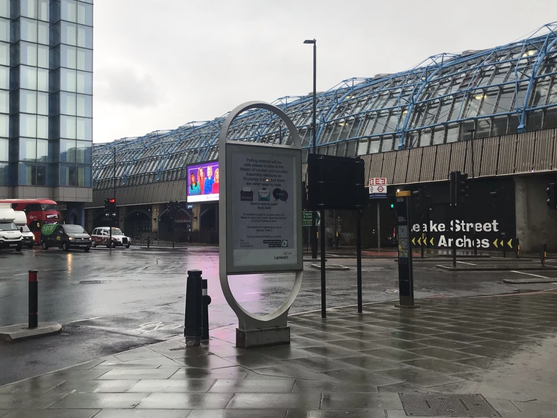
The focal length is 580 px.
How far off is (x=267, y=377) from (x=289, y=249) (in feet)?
8.61

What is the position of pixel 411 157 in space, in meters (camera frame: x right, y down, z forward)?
(10.07, -3.89, 44.17)

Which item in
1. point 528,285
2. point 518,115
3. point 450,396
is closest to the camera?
point 450,396

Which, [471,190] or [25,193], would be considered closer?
[471,190]

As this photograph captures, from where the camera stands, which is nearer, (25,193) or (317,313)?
(317,313)

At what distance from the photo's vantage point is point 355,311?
11573mm

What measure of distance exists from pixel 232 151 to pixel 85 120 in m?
58.1

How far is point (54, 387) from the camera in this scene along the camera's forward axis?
6150 millimetres

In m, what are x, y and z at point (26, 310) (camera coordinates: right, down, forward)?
(-5.50, 2.21, 12.62)

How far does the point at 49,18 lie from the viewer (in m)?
60.1

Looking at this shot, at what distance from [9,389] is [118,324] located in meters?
4.59

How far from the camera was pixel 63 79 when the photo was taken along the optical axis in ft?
197

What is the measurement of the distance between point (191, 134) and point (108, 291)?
57256mm

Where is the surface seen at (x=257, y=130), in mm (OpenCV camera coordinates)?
(-2161, -8241, 60911)

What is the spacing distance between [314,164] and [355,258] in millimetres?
23831

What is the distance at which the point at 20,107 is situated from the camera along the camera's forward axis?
58247 mm

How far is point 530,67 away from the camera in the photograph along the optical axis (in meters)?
41.3

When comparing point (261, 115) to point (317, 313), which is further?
point (261, 115)

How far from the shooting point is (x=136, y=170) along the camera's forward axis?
7683 centimetres

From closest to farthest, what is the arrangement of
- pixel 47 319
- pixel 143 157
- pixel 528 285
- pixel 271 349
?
pixel 271 349 → pixel 47 319 → pixel 528 285 → pixel 143 157

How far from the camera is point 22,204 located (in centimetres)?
4872

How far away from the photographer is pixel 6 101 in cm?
5875

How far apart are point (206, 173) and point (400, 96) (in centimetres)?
2205
